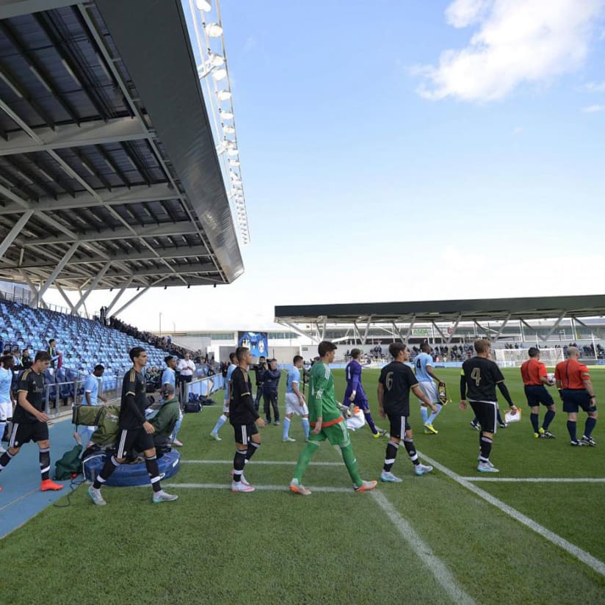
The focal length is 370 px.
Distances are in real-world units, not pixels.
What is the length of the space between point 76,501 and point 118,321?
114ft

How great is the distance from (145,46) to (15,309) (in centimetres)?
1977

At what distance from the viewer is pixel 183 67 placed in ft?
31.5

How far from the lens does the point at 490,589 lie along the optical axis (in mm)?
2719

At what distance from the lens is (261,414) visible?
40.0 feet

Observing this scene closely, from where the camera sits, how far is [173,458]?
570cm

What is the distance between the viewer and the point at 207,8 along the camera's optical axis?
32.9 ft

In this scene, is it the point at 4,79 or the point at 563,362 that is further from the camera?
the point at 4,79

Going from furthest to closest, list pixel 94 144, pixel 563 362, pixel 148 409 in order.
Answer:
1. pixel 94 144
2. pixel 148 409
3. pixel 563 362

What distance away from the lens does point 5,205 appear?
1808 centimetres

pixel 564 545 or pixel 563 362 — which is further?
pixel 563 362

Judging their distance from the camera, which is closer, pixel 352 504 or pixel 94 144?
pixel 352 504

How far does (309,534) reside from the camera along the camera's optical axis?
3.56m

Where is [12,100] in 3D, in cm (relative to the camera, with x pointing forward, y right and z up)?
(1099, -859, 598)

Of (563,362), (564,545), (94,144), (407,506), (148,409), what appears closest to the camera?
(564,545)

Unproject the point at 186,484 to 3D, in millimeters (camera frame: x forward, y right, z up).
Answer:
(5160, -1606, -2523)

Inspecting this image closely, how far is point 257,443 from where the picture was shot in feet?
16.0

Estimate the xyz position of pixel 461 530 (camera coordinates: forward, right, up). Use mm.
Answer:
(3637, 1556, -2231)

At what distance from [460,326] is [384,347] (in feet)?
70.7

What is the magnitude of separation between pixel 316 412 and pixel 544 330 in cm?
8075

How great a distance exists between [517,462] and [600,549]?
295cm

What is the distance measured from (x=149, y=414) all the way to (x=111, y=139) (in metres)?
9.13

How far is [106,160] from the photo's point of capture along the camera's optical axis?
47.9 ft
